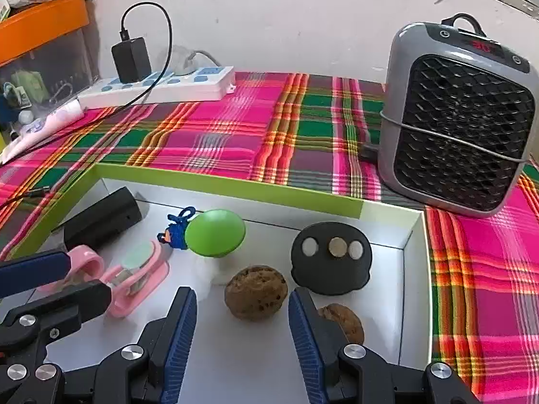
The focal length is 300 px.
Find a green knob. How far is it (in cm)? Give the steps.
Pixel: (213, 233)
Edges: (185, 233), (245, 233)
Span in pixels = 245 - 185 = 60 px
Real span ≈ 3.3 cm
Depth = focal length × real span / span in pixels = 300 × 3.3 / 60 = 16.5 cm
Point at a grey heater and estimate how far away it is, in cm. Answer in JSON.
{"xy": [462, 120], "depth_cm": 13.7}
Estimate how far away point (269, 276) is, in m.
0.140
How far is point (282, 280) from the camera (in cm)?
14.2
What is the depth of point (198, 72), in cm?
37.6
